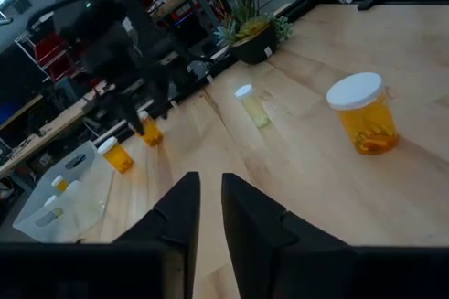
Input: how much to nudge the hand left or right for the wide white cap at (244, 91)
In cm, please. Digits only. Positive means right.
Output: 6.5
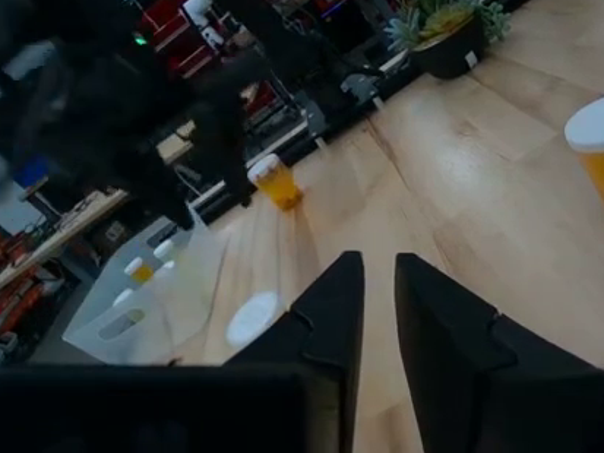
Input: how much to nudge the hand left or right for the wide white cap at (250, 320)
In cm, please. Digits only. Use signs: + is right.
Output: -10.2
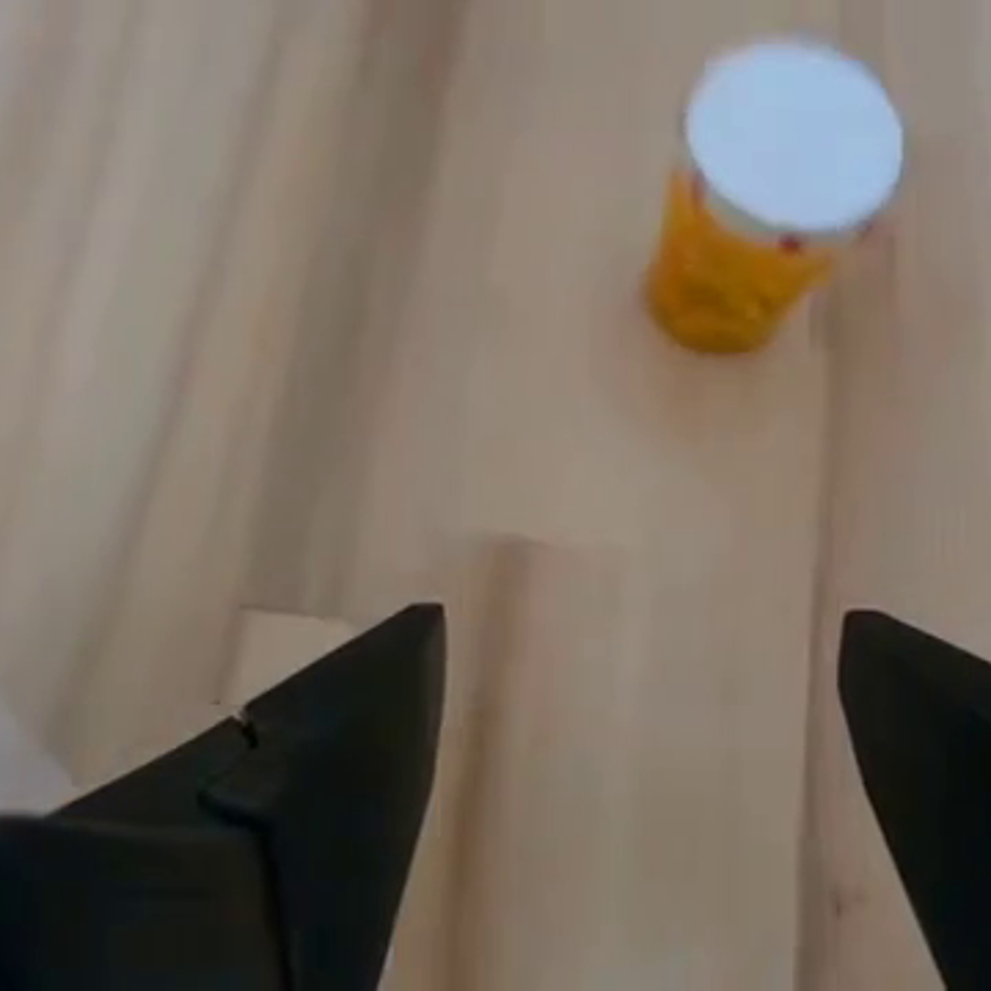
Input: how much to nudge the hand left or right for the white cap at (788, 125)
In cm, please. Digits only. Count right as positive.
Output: 3.2
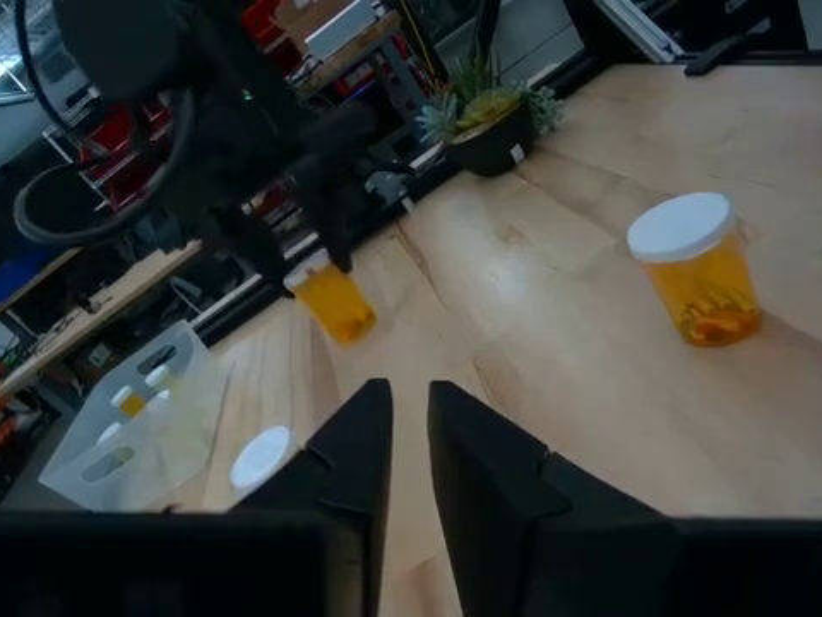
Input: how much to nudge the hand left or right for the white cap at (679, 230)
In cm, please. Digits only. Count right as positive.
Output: 13.2
